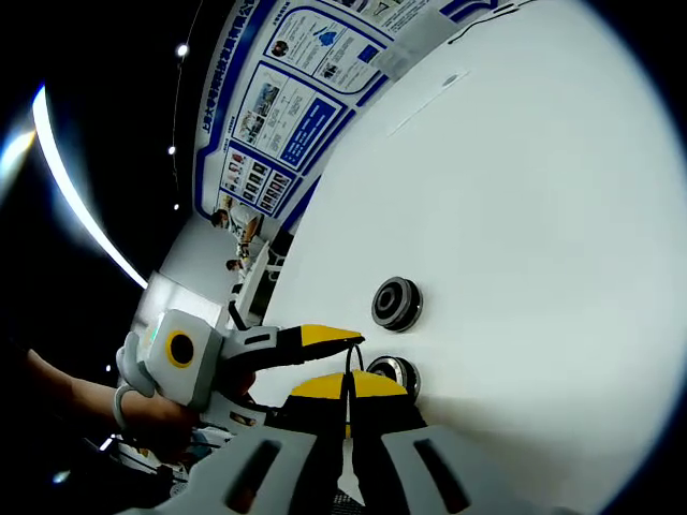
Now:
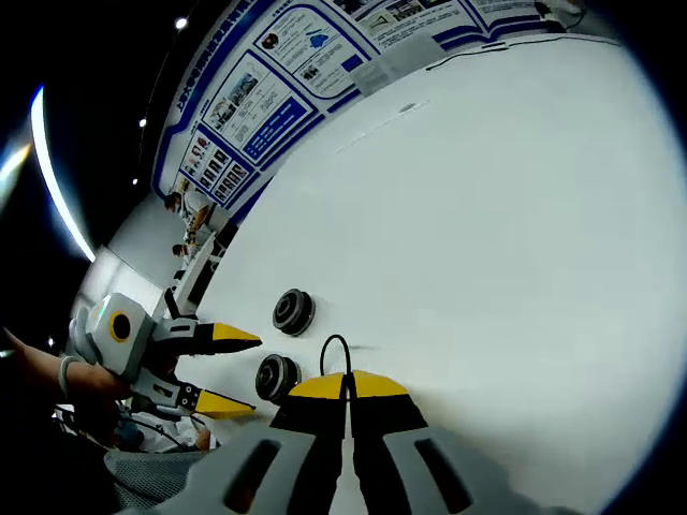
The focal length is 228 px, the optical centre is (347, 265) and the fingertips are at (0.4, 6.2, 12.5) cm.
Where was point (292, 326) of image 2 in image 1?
[400, 321]
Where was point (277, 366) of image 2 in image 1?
[392, 370]
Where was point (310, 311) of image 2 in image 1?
[419, 301]
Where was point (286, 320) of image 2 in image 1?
[392, 314]
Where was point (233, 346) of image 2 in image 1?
[329, 348]
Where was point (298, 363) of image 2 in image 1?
[414, 363]
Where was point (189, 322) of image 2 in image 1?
[267, 330]
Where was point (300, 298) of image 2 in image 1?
[405, 287]
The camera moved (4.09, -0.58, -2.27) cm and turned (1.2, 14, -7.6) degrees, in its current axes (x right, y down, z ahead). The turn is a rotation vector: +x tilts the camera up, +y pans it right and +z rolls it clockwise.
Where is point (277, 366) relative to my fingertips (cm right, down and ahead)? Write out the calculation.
Match in image 1: (392, 370)
Lens distortion: too large to triangulate
Estimated depth ~ 16.0 cm
Right of the camera ~ -5.5 cm
Down from the camera ~ 7.9 cm
Offset = (right, down, depth) - fingertips = (-5.5, 7.9, 16.0) - (0.4, 6.2, 12.5) = (-5.9, 1.7, 3.5) cm
Is that point where the fingertips would close? no
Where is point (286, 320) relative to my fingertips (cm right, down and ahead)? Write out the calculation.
Match in image 1: (392, 314)
Lens distortion: too large to triangulate
Estimated depth ~ 18.9 cm
Right of the camera ~ -5.3 cm
Down from the camera ~ 4.8 cm
Offset = (right, down, depth) - fingertips = (-5.3, 4.8, 18.9) - (0.4, 6.2, 12.5) = (-5.7, -1.4, 6.4) cm
Is that point where the fingertips would close? no
